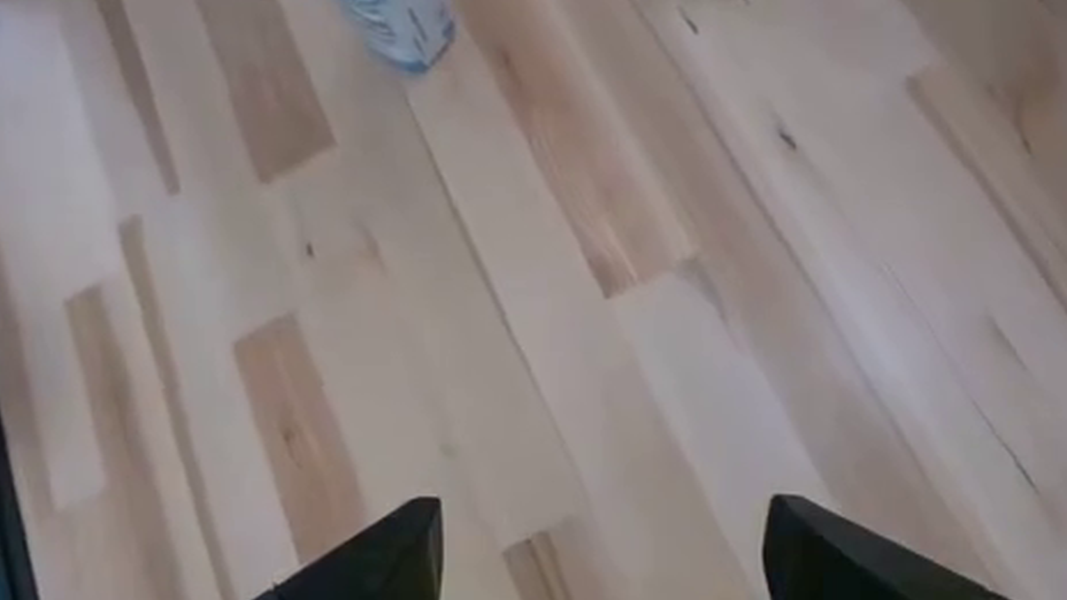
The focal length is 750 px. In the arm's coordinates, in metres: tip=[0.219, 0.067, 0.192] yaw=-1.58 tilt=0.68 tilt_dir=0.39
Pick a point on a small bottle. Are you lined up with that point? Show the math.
Small bottle: pixel (415, 37)
Going straight down, the gripper lands at: (724, 577)
Error right in the picture ≈ -0.128 m
Error up in the picture ≈ 0.257 m
Picture right, in the arm's axes = (cos(yaw), sin(yaw)) = (cos(-1.58), sin(-1.58)) = (-0.009, -1.000)
Picture up, in the arm's axes = (-sin(yaw), cos(yaw)) = (1.000, -0.009)
Move = error right × picture right + error up × picture up = -0.128 × (-0.009, -1.000) + 0.257 × (1.000, -0.009) = (0.258, 0.126) m
Goal = tip + move = (0.219, 0.067) + (0.258, 0.126) = (0.477, 0.193) m
Distance to move = √(0.258² + 0.126²) = 0.287 m
Lined up (within 0.02 m)? 0.287 ≥ 0.02, so no
